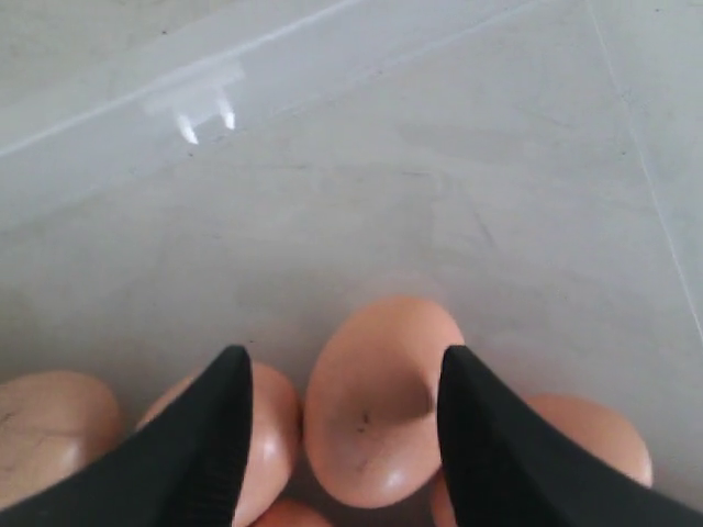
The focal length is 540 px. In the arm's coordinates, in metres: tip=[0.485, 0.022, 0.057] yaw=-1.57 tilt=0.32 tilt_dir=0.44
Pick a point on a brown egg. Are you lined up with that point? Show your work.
Brown egg: pixel (371, 449)
Going straight down, the gripper lands at: (353, 369)
Error right in the image ≈ 0.005 m
Error up in the image ≈ -0.018 m
Image right, in the arm's axes = (cos(yaw), sin(yaw)) = (cos(-1.57), sin(-1.57)) = (0.001, -1.000)
Image up, in the arm's axes = (-sin(yaw), cos(yaw)) = (1.000, 0.001)
Move = error right × image right + error up × image up = 0.005 × (0.001, -1.000) + (-0.018) × (1.000, 0.001) = (-0.018, -0.005) m
New position = tip + move = (0.485, 0.022) + (-0.018, -0.005) = (0.467, 0.017) m
Distance to move = √((-0.018)² + (-0.005)²) = 0.019 m
Lined up (within 0.02 m)? 0.019 < 0.02, so yes
